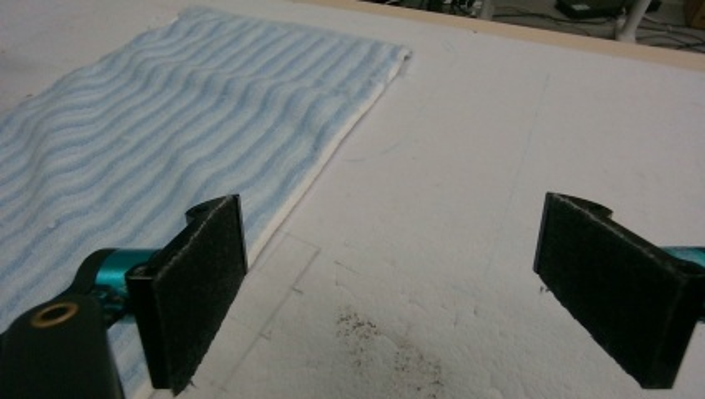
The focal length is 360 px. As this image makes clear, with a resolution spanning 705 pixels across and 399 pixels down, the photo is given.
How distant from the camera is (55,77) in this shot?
0.311 meters

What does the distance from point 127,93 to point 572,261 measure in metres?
0.323

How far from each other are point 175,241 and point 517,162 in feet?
0.633

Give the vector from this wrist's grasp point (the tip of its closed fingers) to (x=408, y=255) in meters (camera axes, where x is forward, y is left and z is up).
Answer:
(0.060, -0.018, -0.020)

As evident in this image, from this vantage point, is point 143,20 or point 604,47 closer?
point 604,47

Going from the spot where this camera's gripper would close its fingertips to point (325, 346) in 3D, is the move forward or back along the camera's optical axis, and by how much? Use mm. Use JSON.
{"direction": "forward", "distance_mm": 34}

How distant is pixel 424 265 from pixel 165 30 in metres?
0.360

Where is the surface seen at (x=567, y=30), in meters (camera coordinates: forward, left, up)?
(1.649, -0.992, 0.774)

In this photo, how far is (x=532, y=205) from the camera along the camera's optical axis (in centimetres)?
18.8

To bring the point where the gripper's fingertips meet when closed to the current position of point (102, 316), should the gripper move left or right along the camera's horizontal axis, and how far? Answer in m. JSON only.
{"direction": "left", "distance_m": 0.049}

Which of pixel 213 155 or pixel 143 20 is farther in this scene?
pixel 143 20

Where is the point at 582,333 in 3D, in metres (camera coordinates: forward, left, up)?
(0.144, -0.092, -0.054)

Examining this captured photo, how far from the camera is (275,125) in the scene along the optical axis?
247 mm

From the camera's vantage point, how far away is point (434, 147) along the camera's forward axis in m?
0.223

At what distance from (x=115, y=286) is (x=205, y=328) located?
0.065 feet

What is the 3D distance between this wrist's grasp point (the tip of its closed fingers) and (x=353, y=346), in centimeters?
6.3

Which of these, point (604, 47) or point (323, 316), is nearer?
point (323, 316)

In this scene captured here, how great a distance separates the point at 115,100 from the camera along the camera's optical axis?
0.281m

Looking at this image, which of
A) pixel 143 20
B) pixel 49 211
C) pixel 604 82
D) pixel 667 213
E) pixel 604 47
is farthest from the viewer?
pixel 143 20

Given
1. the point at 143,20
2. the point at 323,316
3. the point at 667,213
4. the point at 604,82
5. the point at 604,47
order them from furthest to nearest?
the point at 143,20
the point at 604,47
the point at 604,82
the point at 667,213
the point at 323,316

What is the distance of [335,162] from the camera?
8.64 inches

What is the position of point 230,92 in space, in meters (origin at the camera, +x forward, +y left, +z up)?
(0.277, 0.093, 0.082)

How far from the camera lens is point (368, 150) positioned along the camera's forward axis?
0.738ft

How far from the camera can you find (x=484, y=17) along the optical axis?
1643 mm

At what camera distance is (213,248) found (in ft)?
0.273

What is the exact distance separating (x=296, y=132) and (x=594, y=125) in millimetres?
191

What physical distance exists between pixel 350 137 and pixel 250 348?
13.9 centimetres
